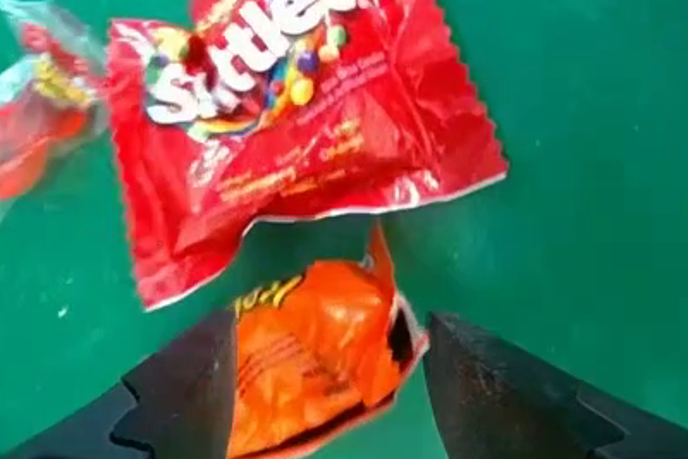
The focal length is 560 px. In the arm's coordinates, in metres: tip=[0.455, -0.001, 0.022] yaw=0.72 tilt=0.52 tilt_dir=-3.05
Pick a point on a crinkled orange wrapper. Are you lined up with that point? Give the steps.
Crinkled orange wrapper: at (303, 361)
Spot straight below the gripper: (346, 342)
Error right in the image ≈ -0.010 m
Error up in the image ≈ -0.006 m
Image right, in the arm's axes = (cos(yaw), sin(yaw)) = (cos(0.72), sin(0.72)) = (0.752, 0.659)
Image up, in the arm's axes = (-sin(yaw), cos(yaw)) = (-0.659, 0.752)
Move = error right × image right + error up × image up = -0.010 × (0.752, 0.659) + (-0.006) × (-0.659, 0.752) = (-0.004, -0.011) m
New position = tip + move = (0.455, -0.001) + (-0.004, -0.011) = (0.451, -0.012) m
Length of the move = √((-0.004)² + (-0.011)²) = 0.012 m
Lined up (within 0.02 m)? 0.012 < 0.02, so yes
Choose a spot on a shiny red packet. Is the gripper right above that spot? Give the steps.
Shiny red packet: at (294, 104)
Spot straight below the gripper: (346, 342)
Error right in the image ≈ -0.012 m
Error up in the image ≈ 0.047 m
Image right, in the arm's axes = (cos(yaw), sin(yaw)) = (cos(0.72), sin(0.72)) = (0.752, 0.659)
Image up, in the arm's axes = (-sin(yaw), cos(yaw)) = (-0.659, 0.752)
Move = error right × image right + error up × image up = -0.012 × (0.752, 0.659) + 0.047 × (-0.659, 0.752) = (-0.040, 0.027) m
New position = tip + move = (0.455, -0.001) + (-0.040, 0.027) = (0.415, 0.026) m
Length of the move = √((-0.040)² + 0.027²) = 0.048 m
Lined up (within 0.02 m)? 0.048 ≥ 0.02, so no
